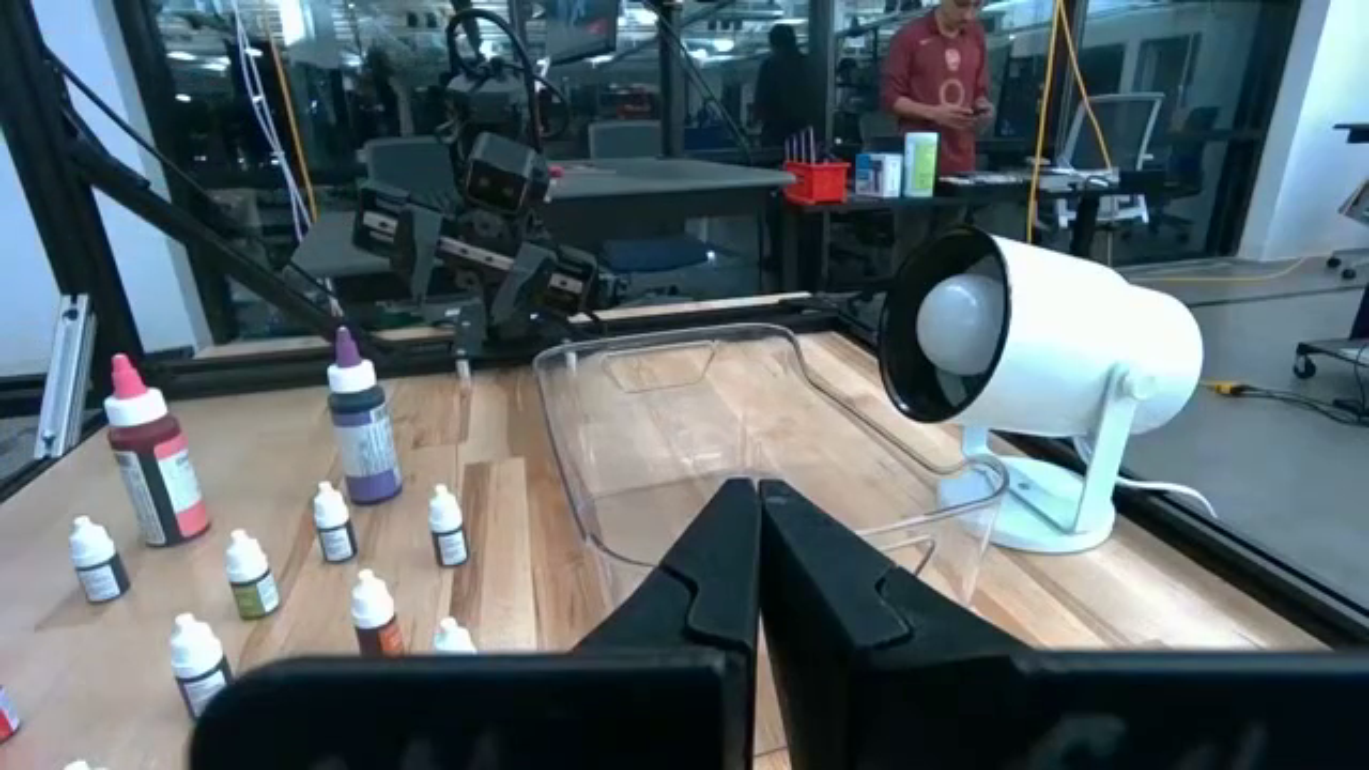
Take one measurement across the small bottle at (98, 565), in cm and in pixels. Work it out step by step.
True size ~ 4.9 cm
Edge pixels: (78, 519), (113, 600)
Size in pixels = sqrt((113 - 78)**2 + (600 - 519)**2) = 88 px
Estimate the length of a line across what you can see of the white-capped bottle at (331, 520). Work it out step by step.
True size ~ 4.9 cm
Edge pixels: (322, 482), (342, 560)
Size in pixels = sqrt((342 - 322)**2 + (560 - 482)**2) = 81 px
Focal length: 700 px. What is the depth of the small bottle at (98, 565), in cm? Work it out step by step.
Depth = focal length * true size / size in pixels = 700 * 4.9 / 88 = 39.0 cm
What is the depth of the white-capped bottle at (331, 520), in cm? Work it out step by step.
Depth = focal length * true size / size in pixels = 700 * 4.9 / 81 = 42.3 cm
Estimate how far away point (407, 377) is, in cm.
70.4
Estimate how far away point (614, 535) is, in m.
0.43
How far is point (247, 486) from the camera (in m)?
0.50
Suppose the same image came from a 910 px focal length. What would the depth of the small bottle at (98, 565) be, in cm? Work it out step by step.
Depth = focal length * true size / size in pixels = 910 * 4.9 / 88 = 50.7 cm
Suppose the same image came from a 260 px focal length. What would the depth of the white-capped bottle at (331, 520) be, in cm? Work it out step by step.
Depth = focal length * true size / size in pixels = 260 * 4.9 / 81 = 15.7 cm
